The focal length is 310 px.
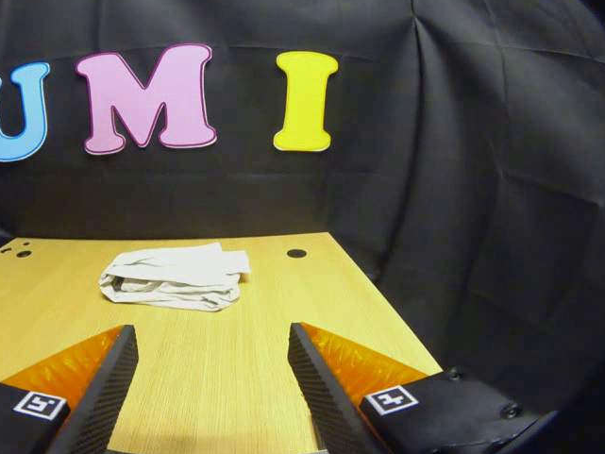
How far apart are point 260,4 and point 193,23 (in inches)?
7.74

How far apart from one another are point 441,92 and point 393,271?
2.167 feet

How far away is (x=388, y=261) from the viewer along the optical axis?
1.01 m

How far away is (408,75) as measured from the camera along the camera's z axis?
2.587ft

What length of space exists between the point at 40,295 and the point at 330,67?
101.5 centimetres

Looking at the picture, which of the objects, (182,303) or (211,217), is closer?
(182,303)

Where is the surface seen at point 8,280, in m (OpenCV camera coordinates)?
(-0.751, 0.199, 0.506)

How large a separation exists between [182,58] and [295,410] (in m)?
0.88

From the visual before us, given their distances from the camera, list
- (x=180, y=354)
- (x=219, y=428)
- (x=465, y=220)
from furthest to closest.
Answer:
(x=465, y=220) → (x=180, y=354) → (x=219, y=428)

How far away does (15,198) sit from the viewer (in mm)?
645

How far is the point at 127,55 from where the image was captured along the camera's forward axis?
1.861ft

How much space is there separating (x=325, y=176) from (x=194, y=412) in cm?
75.2

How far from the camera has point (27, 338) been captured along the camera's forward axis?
364 mm

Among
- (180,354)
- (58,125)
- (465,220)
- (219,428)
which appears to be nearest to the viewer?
(219,428)

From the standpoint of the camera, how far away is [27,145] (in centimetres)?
57.0

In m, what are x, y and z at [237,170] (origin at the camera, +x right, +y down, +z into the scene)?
(-0.178, -0.178, 0.809)

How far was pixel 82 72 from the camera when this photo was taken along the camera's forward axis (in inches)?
21.25

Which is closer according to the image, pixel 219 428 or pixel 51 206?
pixel 219 428

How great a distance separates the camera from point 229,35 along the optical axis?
62.5 centimetres

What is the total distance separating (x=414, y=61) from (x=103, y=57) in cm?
91.8

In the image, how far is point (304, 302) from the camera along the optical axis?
643 mm

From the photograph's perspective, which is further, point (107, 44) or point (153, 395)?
point (107, 44)

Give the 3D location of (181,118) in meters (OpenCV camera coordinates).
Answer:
(-0.303, -0.323, 0.691)
